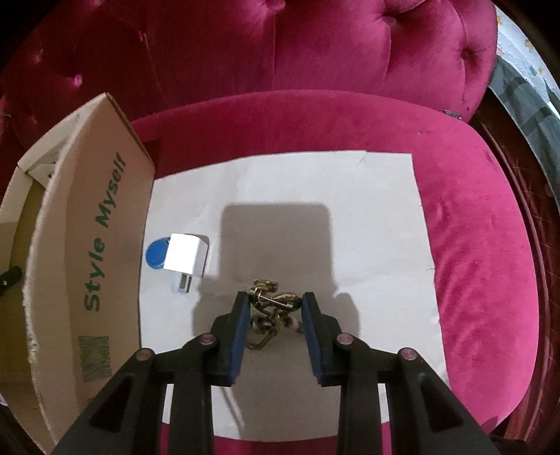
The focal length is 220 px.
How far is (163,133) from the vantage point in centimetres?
23.5

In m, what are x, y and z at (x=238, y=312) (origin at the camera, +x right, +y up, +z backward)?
(-0.017, -0.033, -0.097)

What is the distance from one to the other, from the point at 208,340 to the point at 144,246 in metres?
0.144

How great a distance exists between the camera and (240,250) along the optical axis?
171 mm

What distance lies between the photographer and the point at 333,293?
0.512 feet

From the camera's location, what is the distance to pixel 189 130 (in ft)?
0.756

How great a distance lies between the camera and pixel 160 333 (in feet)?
0.492

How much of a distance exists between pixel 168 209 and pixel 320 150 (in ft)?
0.533

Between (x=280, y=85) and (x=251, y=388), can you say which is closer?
(x=251, y=388)

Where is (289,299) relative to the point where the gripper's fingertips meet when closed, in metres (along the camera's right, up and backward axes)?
(0.007, 0.003, 0.007)

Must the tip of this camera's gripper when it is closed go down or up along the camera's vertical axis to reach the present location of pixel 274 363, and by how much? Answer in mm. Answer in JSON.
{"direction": "down", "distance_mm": 53}

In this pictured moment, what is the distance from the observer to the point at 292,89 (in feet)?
0.865

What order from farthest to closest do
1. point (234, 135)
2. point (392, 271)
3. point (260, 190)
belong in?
point (234, 135) → point (260, 190) → point (392, 271)

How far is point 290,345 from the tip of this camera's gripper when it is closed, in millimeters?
44

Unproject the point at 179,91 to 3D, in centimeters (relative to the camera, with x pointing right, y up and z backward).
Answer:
(-14.8, 23.2, -24.9)

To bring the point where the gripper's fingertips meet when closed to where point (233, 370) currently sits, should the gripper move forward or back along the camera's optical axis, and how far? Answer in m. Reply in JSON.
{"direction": "back", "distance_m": 0.063}

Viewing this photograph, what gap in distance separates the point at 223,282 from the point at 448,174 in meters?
0.281

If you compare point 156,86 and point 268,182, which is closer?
point 268,182

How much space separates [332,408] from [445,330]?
0.121 m

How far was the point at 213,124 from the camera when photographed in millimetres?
231

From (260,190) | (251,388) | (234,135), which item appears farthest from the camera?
(234,135)

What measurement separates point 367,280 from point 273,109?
0.225m

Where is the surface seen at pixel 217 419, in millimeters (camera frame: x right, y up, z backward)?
(-46, -141, -123)

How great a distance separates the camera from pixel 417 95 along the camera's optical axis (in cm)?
24.9

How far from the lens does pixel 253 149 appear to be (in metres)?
0.207

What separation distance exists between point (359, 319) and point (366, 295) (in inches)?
0.79

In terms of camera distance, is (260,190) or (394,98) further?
(394,98)
